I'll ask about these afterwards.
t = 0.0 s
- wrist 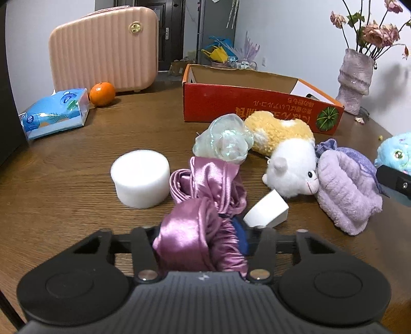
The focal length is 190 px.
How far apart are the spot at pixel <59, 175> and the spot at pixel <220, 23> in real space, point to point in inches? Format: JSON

{"estimate_in": 121.7}

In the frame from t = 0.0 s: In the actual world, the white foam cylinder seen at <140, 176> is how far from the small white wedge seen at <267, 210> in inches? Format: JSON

{"estimate_in": 4.6}

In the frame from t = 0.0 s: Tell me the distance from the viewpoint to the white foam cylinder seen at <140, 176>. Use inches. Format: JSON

{"estimate_in": 6.7}

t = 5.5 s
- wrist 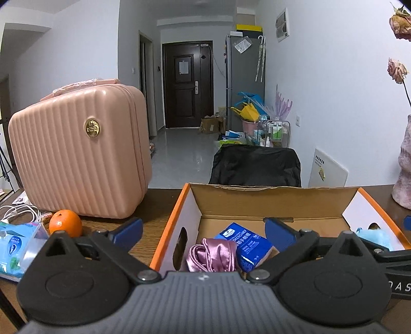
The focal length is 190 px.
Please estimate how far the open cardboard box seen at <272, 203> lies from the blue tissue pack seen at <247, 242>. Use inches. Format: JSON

{"estimate_in": 3.9}

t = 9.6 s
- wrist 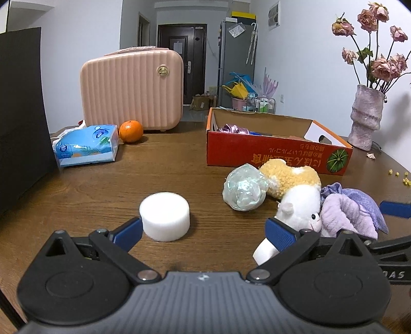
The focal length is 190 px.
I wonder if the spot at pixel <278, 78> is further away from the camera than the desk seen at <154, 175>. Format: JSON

{"estimate": true}

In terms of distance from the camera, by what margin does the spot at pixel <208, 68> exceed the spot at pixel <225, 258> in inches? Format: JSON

{"estimate_in": 160.6}

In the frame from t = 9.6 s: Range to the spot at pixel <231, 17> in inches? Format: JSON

{"estimate_in": 94.2}

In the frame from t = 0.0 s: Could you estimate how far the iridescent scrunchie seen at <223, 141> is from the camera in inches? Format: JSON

{"estimate_in": 7.9}

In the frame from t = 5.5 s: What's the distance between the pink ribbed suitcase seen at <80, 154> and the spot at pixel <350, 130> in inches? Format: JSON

{"estimate_in": 47.0}

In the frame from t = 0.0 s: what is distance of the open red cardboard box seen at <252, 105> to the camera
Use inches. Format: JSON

{"estimate_in": 12.2}

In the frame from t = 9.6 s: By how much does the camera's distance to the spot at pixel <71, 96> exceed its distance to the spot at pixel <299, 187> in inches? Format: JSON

{"estimate_in": 82.7}

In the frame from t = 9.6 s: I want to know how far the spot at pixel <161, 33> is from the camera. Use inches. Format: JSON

{"estimate_in": 146.9}

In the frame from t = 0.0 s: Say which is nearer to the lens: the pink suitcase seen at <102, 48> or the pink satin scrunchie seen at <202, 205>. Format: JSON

{"estimate": "pink satin scrunchie"}

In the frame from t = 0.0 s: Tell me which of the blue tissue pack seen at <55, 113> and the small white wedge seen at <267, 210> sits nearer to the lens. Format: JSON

{"estimate": "small white wedge"}

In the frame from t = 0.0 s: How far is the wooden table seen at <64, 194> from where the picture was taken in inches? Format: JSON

{"estimate_in": 7.2}

